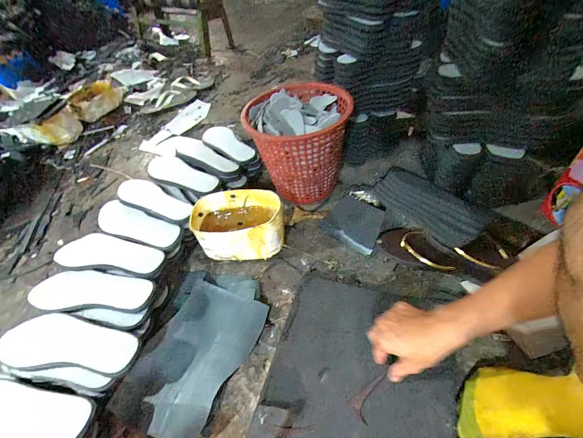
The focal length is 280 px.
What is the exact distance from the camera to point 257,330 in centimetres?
56.4

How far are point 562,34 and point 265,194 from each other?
0.599 m

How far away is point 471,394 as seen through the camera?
0.446m

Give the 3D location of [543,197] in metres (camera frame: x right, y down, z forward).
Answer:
(0.579, -0.049, 0.649)

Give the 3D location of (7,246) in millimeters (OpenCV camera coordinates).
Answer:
(-818, 79, 818)

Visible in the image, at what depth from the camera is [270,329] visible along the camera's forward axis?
0.583 m

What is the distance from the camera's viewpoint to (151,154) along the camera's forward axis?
105.7cm

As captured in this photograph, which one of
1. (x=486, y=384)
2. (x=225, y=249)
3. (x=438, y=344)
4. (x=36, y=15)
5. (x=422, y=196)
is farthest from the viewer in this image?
(x=36, y=15)

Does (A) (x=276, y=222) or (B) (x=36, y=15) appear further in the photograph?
(B) (x=36, y=15)

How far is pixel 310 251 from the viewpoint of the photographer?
686 mm

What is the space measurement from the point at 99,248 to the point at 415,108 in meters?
0.897

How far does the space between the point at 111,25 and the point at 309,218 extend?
181.9 centimetres

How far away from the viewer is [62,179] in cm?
101.1

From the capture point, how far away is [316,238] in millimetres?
705

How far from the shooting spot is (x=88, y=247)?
0.638 metres

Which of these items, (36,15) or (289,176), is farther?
(36,15)

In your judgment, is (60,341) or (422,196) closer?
(60,341)

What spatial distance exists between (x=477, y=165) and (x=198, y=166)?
0.708 m

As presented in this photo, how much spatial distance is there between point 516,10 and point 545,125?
262mm

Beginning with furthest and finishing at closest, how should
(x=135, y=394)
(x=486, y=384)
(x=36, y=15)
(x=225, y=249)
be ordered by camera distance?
1. (x=36, y=15)
2. (x=225, y=249)
3. (x=135, y=394)
4. (x=486, y=384)

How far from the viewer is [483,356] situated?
0.496 meters

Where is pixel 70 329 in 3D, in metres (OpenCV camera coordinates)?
(-0.398, 0.200, 0.510)

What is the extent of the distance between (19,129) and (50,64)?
2.032ft
